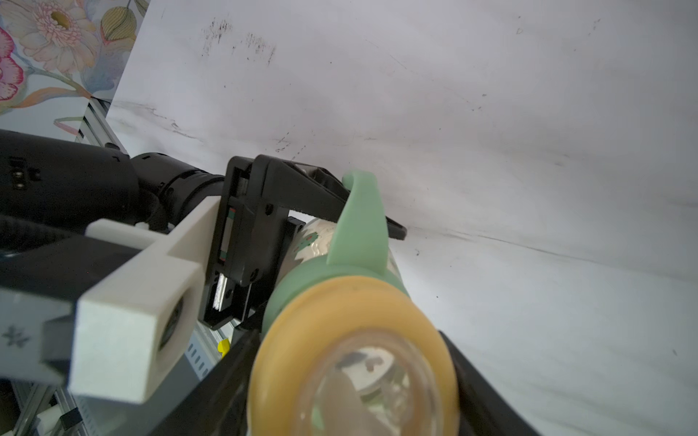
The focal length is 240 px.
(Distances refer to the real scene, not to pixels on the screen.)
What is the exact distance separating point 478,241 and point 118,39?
668 mm

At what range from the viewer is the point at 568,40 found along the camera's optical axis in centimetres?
19.4

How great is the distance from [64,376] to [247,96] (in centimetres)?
32.3

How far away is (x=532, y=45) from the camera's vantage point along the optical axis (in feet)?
0.67

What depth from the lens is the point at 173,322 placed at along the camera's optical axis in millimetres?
72

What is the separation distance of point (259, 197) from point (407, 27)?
0.23 meters

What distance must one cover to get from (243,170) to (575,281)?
0.26m

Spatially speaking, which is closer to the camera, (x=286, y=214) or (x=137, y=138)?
(x=286, y=214)

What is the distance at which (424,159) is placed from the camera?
0.24m

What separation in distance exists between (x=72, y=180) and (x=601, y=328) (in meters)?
0.36

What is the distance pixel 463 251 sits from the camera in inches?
8.92

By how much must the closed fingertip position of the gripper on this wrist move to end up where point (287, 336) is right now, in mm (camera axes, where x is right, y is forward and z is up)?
(-16, -28, 18)

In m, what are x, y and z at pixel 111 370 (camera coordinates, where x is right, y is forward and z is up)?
(-0.057, 0.061, -0.038)

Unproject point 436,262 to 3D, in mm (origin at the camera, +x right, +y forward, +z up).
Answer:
(93, 236, -48)

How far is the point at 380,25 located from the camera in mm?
253

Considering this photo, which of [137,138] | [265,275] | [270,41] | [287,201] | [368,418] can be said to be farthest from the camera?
[137,138]

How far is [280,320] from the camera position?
7.2 centimetres

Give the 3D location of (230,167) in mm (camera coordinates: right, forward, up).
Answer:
(-61, 136, 22)

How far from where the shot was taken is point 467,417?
68 mm

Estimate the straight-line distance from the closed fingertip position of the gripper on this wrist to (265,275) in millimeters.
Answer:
74

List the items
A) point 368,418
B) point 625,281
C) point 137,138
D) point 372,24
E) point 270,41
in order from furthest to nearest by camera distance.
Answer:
point 137,138 → point 270,41 → point 372,24 → point 625,281 → point 368,418

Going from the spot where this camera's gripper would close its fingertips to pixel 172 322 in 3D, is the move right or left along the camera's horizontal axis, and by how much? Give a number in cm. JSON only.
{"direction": "left", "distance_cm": 5.0}

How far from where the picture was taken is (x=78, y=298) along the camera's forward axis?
0.06 meters

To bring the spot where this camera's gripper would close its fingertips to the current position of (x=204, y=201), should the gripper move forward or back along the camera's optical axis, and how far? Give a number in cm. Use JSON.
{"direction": "forward", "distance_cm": 3.6}

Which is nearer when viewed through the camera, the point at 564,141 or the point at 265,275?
the point at 265,275

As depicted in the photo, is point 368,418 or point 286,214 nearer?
point 368,418

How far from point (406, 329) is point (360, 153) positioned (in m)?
0.21
